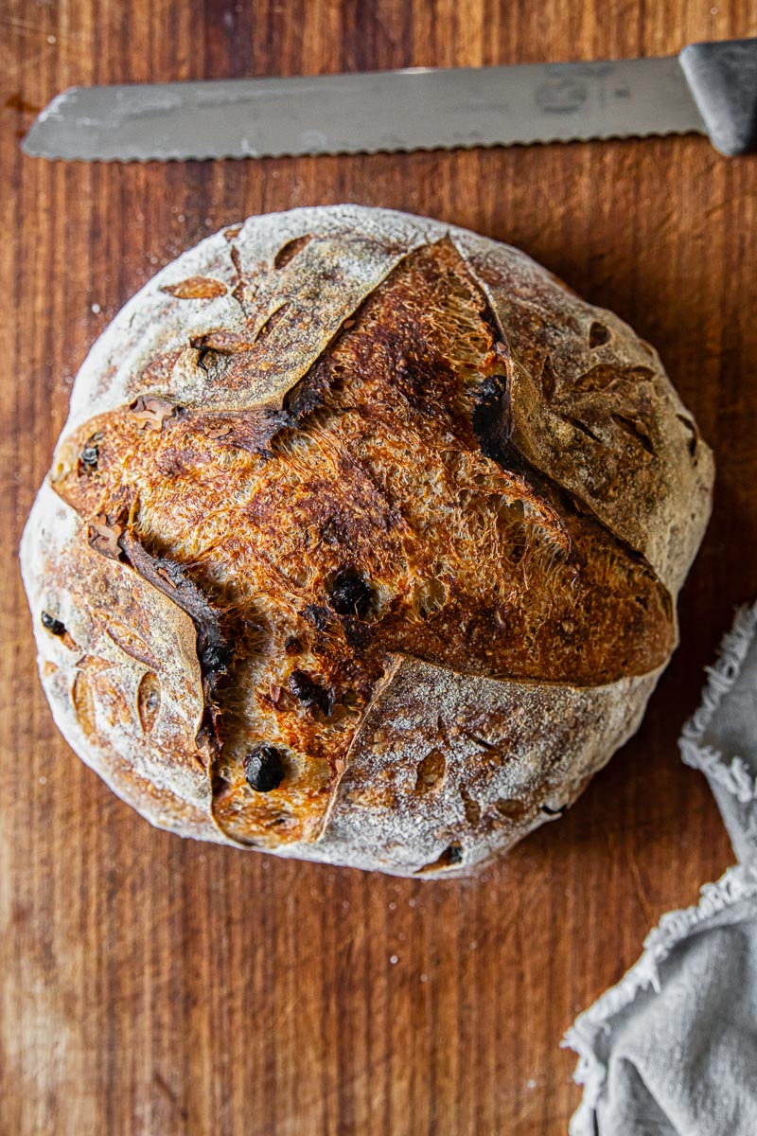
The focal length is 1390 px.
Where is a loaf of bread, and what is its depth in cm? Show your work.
Pixel: (362, 541)
Edge pixels: (61, 728), (658, 359)
Size in the image = √((658 - 61)² + (728 - 359)²) = 702 px
Physical size ≈ 23.0 cm
Distance from the camera = focal length × physical size / size in the image = 1390 × 23.0 / 702 = 45.5 cm
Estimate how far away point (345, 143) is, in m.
0.553
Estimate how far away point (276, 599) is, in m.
0.439
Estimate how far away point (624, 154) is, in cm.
56.0
